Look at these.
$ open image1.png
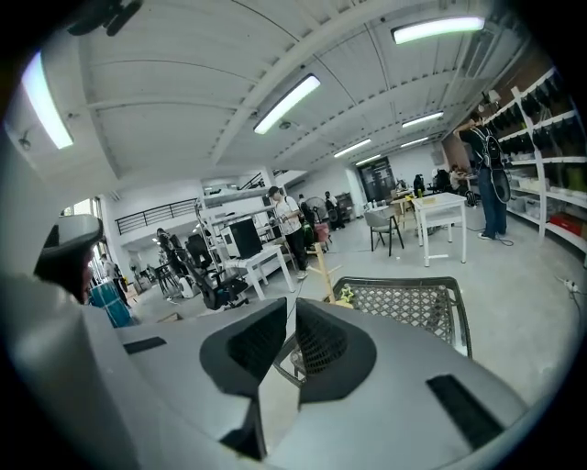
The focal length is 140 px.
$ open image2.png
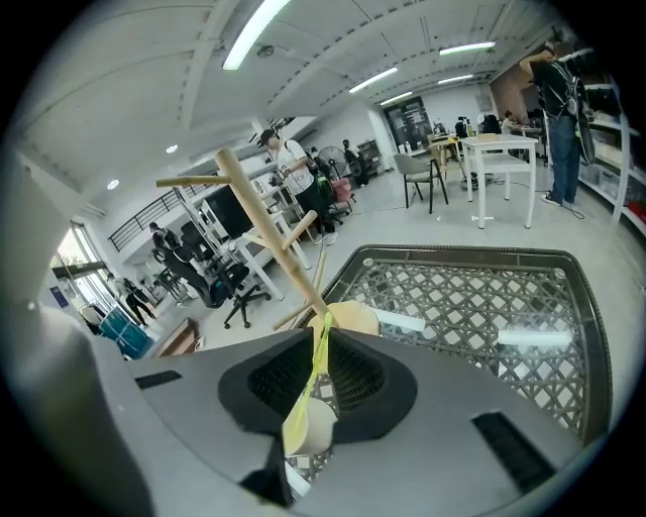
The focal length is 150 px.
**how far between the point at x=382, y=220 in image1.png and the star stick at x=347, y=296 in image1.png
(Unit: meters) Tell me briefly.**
approx 1.74 m

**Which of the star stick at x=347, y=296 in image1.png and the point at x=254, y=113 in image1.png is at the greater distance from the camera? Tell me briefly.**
Farther: the point at x=254, y=113 in image1.png

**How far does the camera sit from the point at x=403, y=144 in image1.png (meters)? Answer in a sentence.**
It's roughly 3.90 m from the lens.

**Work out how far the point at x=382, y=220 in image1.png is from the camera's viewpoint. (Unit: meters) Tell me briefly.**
Looks like 1.91 m.

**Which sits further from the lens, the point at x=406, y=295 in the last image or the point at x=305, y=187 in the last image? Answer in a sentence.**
It would be the point at x=305, y=187 in the last image.

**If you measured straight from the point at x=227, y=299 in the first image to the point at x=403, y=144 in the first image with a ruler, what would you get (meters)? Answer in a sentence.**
They're about 6.86 m apart.

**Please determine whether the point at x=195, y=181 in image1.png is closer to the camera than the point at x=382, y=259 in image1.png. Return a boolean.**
False

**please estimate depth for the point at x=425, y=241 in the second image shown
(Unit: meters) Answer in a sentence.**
The camera is 1.29 m from the point at x=425, y=241 in the second image shown.

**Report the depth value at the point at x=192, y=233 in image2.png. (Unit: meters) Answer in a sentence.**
Its depth is about 2.41 m.

